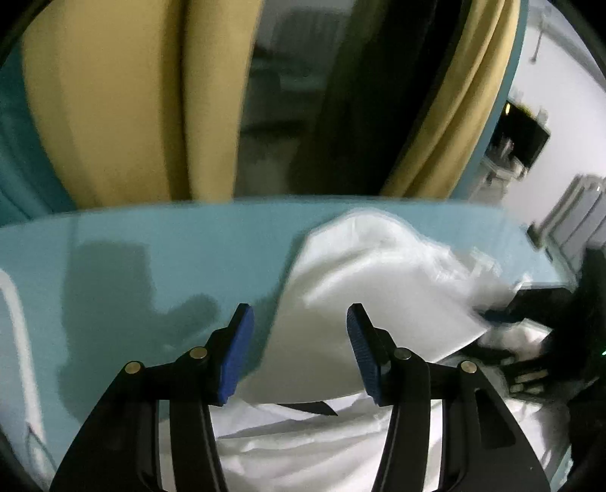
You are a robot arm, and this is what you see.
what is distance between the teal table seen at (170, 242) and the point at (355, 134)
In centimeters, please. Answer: ~92.7cm
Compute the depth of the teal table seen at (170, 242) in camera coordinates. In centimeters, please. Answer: About 17.2cm from the camera.
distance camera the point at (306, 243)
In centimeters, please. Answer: About 19.4cm.
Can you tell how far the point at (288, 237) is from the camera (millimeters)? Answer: Depth: 206mm.
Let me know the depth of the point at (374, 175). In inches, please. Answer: Depth: 37.0in.
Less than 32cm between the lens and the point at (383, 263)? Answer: yes
